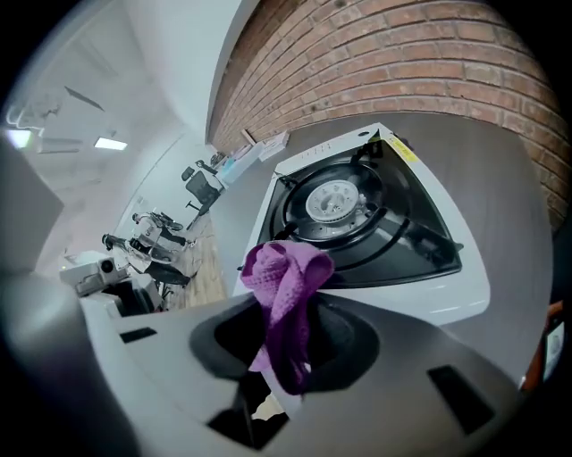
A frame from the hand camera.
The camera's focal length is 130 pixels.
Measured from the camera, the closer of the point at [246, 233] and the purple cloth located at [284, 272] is the purple cloth located at [284, 272].
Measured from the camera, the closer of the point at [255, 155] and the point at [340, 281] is the point at [340, 281].
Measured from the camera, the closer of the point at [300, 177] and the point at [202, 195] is the point at [300, 177].
